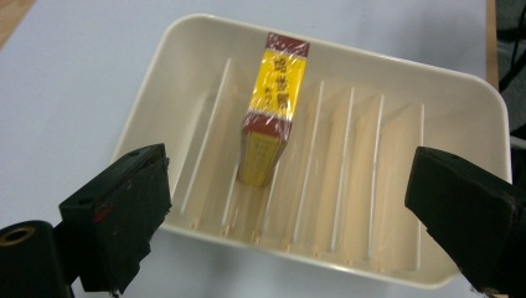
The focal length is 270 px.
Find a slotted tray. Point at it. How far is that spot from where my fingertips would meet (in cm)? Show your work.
Where the fingertips would meet: pixel (286, 167), depth ~ 11.4 cm
Slotted tray: pixel (472, 101), depth ~ 19.6 cm
Ahead = object depth - fingertip depth = 19.6 - 11.4 = 8.2 cm
Right of the fingertips ~ 14.4 cm
Down from the fingertips ~ -4.3 cm
Straight-line distance = sqrt(ahead**2 + right**2 + down**2) = sqrt(8.2**2 + 14.4**2 + (-4.3)**2) = 17.1 cm
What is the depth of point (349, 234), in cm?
22.4
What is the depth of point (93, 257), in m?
0.062
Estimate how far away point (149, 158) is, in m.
0.082
